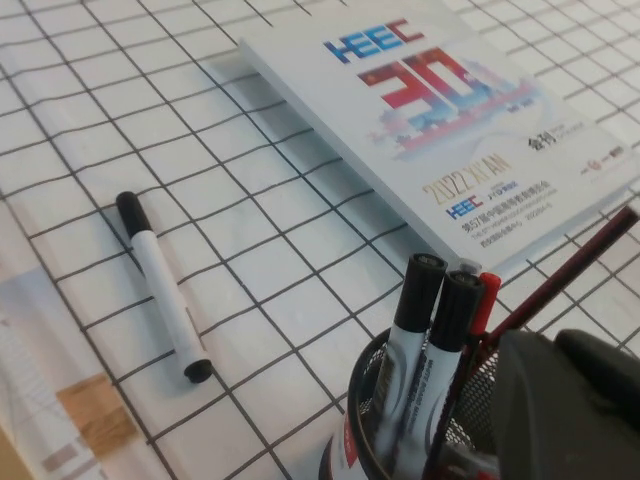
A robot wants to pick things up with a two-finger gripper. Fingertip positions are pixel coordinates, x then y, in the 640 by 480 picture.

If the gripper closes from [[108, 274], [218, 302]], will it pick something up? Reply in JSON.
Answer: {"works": true}

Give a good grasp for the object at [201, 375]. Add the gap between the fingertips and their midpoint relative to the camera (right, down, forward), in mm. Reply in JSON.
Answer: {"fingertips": [[129, 290], [188, 274]], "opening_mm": 37, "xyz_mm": [-96, 21, 377]}

